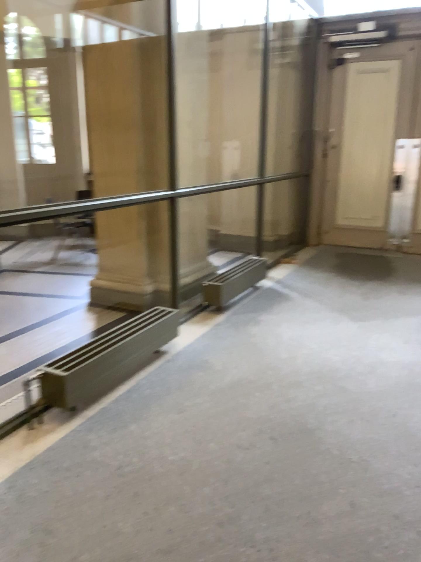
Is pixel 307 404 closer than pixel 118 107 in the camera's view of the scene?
Yes

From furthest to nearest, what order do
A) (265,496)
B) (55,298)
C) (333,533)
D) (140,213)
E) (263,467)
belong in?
(55,298), (140,213), (263,467), (265,496), (333,533)

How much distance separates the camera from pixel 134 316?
11.9ft

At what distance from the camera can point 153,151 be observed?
14.2ft

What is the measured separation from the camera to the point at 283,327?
407 centimetres

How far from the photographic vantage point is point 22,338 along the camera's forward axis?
3.87 metres

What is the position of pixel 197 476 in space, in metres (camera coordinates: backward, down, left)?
(-2.20, 0.92, 0.07)

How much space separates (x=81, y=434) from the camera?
2.52m

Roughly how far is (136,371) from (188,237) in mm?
2033

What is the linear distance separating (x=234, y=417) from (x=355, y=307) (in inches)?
91.1

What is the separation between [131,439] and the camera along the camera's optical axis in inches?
97.6

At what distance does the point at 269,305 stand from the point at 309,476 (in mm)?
2530

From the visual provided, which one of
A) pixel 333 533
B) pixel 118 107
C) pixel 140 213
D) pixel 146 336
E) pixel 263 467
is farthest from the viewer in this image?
pixel 140 213

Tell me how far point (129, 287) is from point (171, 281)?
0.41m

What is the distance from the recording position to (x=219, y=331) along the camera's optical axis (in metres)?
3.98

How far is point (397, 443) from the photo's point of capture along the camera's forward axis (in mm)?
2447

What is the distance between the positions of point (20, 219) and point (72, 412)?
1134 mm

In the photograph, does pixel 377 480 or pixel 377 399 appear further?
pixel 377 399

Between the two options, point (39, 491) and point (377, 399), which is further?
point (377, 399)

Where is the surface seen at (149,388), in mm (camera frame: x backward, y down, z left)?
(-3002, 697, 398)

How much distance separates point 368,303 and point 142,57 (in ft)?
10.2

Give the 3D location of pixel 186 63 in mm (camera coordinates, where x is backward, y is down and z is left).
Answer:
(-4500, -2062, 239)

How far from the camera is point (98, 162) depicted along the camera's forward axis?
4.40 meters
